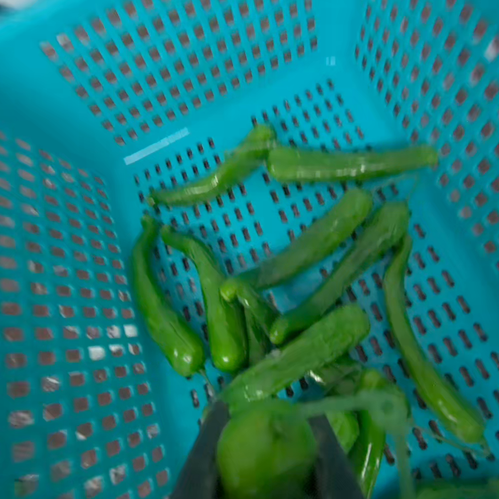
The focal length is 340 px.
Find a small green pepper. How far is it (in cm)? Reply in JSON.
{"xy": [179, 343], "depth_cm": 19.8}
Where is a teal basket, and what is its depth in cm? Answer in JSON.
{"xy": [374, 37], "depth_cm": 22.9}
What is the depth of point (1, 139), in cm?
19.2
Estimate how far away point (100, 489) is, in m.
0.156
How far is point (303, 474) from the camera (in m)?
0.071
